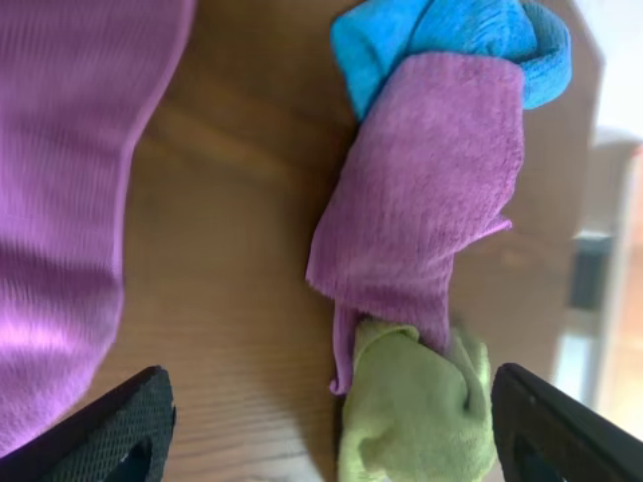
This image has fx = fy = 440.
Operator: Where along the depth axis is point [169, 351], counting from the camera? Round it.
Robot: Close to 21 cm.
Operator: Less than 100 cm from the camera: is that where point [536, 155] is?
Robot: yes
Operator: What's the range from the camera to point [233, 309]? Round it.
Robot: It's roughly 24 cm from the lens.
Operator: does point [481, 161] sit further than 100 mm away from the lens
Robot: yes
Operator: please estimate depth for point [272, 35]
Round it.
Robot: 23 cm from the camera.
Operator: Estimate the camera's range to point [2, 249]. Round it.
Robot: 16 cm from the camera.
